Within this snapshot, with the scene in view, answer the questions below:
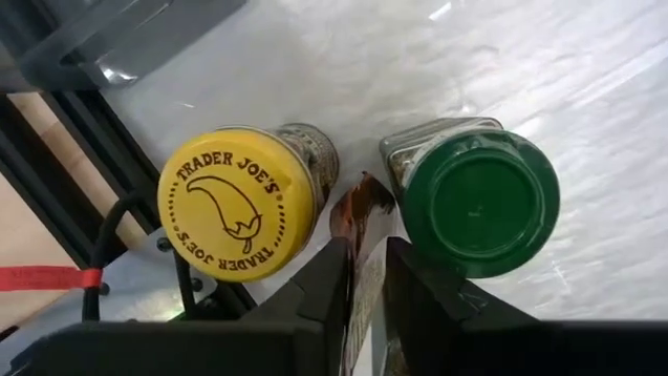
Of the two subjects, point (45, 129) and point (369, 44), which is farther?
point (45, 129)

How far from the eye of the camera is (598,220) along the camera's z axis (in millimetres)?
200

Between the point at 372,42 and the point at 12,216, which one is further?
the point at 12,216

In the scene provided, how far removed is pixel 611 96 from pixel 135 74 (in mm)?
274

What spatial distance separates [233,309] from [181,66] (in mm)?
154

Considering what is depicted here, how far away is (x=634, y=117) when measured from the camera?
0.19m

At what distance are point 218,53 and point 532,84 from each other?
183 mm

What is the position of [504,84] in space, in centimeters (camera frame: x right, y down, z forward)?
(9.7, -5.8, 19.1)

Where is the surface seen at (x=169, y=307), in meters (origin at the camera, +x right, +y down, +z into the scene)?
(-0.104, 0.075, 0.213)

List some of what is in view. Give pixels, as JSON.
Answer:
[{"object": "green-lidded clear jar", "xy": [480, 199]}, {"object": "yellow-lidded clear jar", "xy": [237, 204]}]

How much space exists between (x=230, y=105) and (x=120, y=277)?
0.421 ft

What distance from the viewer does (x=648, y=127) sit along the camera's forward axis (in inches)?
7.38

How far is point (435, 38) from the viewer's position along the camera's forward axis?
19.0 centimetres

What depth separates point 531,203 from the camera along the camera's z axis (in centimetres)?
9.6

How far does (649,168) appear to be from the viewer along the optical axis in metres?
0.19

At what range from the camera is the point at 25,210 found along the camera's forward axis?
0.769ft

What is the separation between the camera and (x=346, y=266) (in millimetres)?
93

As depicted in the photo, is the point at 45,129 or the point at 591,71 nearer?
the point at 591,71
